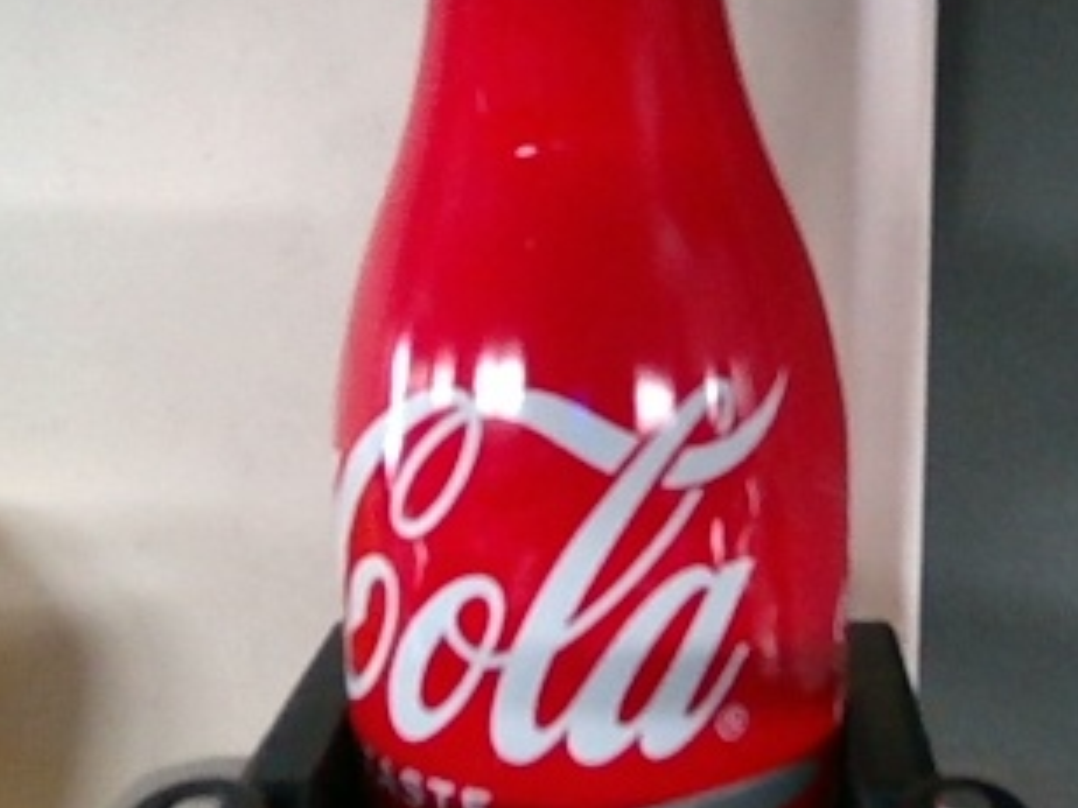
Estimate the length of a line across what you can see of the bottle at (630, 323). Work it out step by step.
True size ≈ 4.3 cm
Opposite edges: (351, 323), (824, 323)
Size in pixels = 824 − 351 = 473 px
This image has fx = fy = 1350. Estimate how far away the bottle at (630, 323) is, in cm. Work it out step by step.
Depth = focal length × true size ÷ size in pixels = 1350 × 4.3 ÷ 473 = 12.3 cm
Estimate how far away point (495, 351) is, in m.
0.113
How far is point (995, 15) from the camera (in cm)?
19.1
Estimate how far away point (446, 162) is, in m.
0.119
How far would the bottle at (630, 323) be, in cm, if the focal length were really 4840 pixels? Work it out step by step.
Depth = focal length × true size ÷ size in pixels = 4840 × 4.3 ÷ 473 = 44.0 cm
